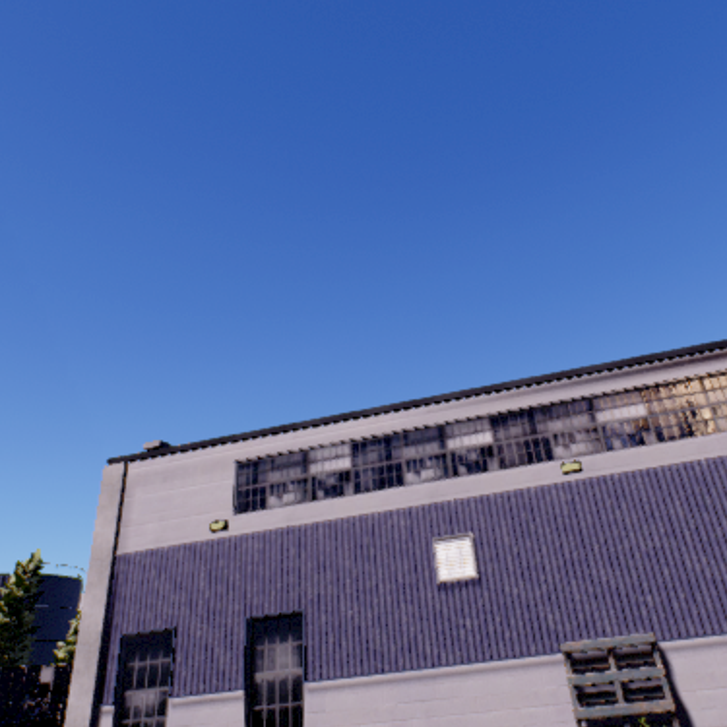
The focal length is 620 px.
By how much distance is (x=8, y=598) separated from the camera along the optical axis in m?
63.0

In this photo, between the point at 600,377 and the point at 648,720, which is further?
the point at 600,377

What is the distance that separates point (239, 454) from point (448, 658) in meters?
7.67

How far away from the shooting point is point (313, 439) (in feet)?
58.7

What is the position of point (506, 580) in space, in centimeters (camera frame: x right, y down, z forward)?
(338, 495, 1496)

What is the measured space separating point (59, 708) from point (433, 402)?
160ft

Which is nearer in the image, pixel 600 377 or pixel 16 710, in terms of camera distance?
pixel 600 377

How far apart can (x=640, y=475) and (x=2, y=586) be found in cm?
7263

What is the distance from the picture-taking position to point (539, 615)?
570 inches

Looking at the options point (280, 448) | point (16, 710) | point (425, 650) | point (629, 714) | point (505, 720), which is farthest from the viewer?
point (16, 710)

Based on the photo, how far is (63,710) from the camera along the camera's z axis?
5204cm

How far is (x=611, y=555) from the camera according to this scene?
14387 mm

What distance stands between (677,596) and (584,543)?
209 centimetres

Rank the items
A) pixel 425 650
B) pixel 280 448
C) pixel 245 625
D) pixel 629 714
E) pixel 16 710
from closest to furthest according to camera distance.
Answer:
pixel 629 714, pixel 425 650, pixel 245 625, pixel 280 448, pixel 16 710

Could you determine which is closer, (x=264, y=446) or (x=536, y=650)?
(x=536, y=650)

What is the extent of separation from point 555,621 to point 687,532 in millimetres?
3539

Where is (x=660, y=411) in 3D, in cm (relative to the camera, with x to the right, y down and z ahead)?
(739, 119, 1521)

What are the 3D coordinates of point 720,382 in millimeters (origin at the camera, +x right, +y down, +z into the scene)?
(8852, 486, 14969)

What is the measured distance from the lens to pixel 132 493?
1916 cm

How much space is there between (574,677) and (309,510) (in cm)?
730

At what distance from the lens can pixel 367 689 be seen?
15.2m

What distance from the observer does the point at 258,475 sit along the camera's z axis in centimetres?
1819

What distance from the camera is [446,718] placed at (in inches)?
568
